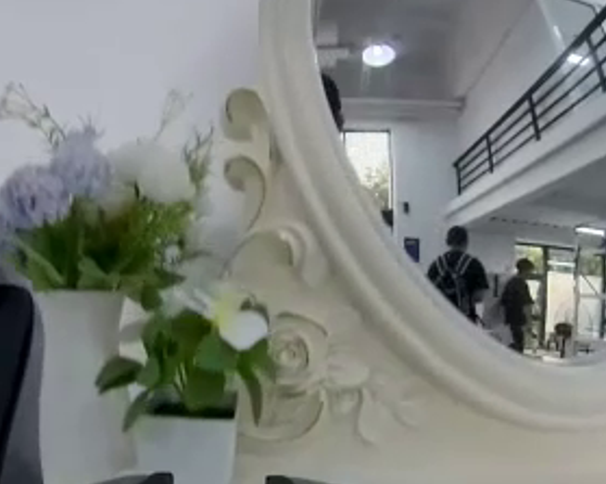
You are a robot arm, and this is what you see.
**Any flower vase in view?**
Yes

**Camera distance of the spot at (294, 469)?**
23.2 cm

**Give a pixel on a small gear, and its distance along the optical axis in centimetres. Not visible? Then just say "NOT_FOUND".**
NOT_FOUND

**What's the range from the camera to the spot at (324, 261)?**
26.4 cm

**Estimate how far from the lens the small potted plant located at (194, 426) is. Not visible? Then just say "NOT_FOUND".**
16.3 cm

